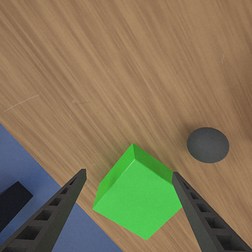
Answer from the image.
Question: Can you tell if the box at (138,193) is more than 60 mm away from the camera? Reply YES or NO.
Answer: YES

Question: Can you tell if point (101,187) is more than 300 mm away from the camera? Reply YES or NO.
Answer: NO

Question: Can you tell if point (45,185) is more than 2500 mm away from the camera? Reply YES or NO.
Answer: NO

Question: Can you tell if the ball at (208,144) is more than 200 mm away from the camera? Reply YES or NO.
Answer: NO

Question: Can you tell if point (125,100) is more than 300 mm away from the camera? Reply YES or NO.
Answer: NO

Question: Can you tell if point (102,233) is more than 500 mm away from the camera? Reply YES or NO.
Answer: YES

